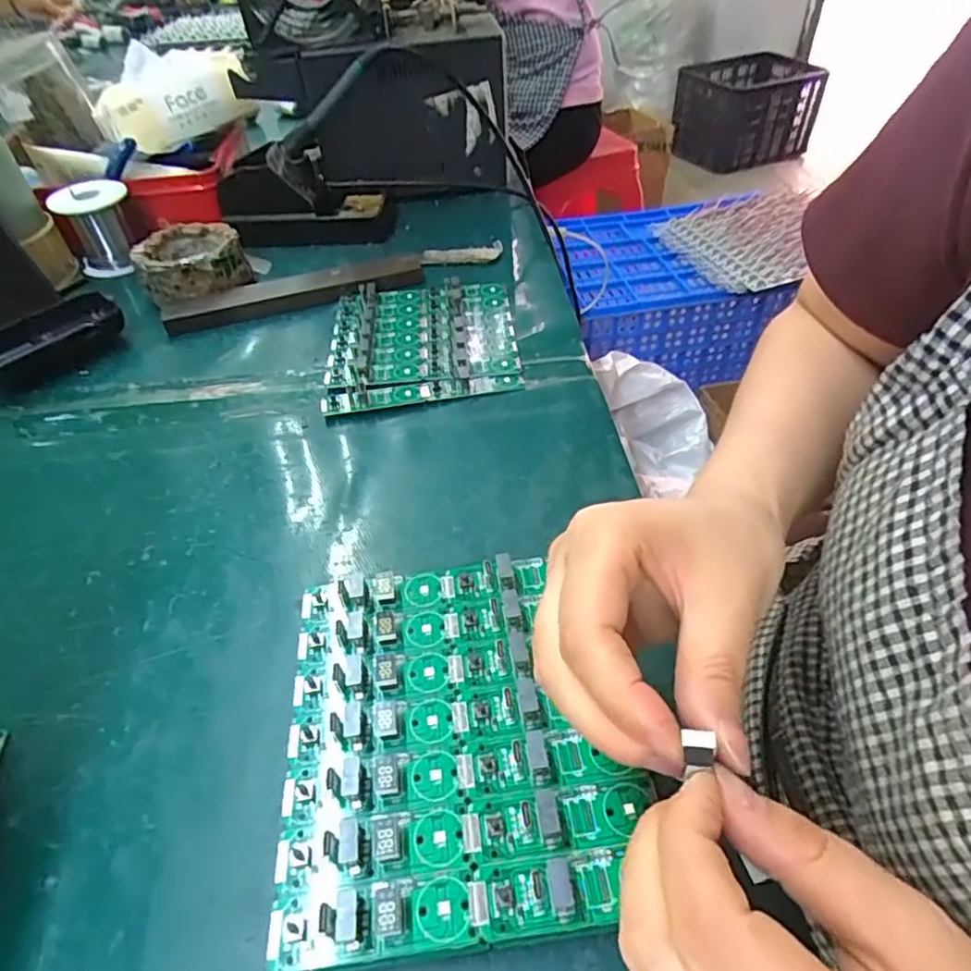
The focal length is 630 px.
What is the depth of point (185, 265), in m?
0.510
